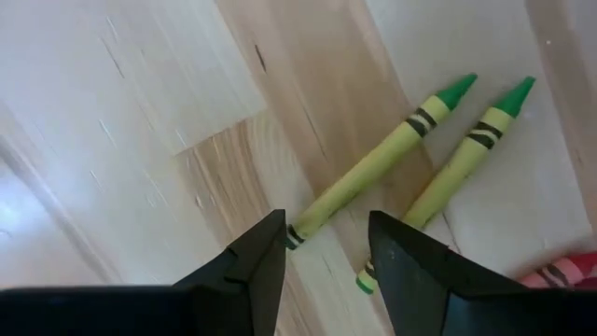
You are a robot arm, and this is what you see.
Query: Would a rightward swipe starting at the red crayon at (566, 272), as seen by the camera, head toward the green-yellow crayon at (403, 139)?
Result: no
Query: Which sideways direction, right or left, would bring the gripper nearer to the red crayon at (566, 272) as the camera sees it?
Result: right
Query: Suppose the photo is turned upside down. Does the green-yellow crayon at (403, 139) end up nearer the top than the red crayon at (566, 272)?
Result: no
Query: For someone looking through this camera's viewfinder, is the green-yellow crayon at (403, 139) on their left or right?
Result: right
